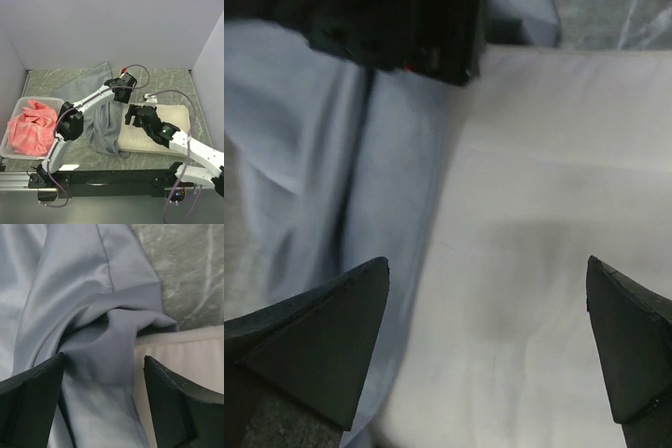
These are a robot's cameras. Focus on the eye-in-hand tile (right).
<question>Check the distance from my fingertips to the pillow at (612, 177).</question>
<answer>Around 10 cm</answer>
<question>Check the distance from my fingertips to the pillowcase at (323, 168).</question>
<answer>Around 17 cm</answer>
